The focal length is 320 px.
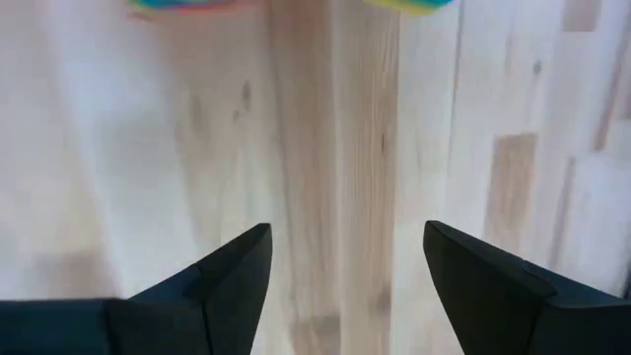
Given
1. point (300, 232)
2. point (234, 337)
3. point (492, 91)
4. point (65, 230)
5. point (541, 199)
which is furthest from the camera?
point (541, 199)

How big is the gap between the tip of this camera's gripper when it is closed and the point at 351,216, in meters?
0.091

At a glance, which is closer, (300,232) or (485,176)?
(300,232)

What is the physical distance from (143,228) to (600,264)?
398 mm

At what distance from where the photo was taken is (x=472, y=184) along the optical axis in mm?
228

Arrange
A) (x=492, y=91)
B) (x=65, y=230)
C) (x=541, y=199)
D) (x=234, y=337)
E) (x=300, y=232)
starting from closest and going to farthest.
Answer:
(x=234, y=337) < (x=65, y=230) < (x=300, y=232) < (x=492, y=91) < (x=541, y=199)

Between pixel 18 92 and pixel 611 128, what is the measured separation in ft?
1.283

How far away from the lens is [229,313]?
0.227 ft

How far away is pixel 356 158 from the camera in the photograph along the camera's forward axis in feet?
0.627

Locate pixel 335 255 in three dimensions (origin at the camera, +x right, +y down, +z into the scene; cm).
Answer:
(1.1, 4.8, 20.4)

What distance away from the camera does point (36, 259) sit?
0.148 meters

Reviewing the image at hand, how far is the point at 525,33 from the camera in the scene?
8.22 inches

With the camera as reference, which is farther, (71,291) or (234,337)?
(71,291)

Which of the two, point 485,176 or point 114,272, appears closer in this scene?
point 114,272

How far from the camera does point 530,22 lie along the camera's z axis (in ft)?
0.682

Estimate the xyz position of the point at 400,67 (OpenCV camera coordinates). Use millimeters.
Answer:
(48, -66, 186)

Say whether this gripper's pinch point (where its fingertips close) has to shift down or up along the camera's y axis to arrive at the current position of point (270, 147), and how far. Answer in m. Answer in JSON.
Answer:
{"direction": "up", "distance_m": 0.037}

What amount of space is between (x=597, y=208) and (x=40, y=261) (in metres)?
0.406

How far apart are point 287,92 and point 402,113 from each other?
0.239ft

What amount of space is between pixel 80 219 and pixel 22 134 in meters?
0.043

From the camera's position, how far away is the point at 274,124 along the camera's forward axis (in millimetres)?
169

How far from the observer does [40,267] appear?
0.490 ft

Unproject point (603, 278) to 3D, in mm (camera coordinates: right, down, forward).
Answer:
(287, 98, 317)

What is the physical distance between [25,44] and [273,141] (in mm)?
109

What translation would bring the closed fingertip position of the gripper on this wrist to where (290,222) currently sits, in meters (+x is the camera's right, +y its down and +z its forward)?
(-0.026, 0.005, 0.078)

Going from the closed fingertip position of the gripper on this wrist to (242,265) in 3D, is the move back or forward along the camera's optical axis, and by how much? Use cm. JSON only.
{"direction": "back", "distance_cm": 3.3}

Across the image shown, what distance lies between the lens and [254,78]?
160mm
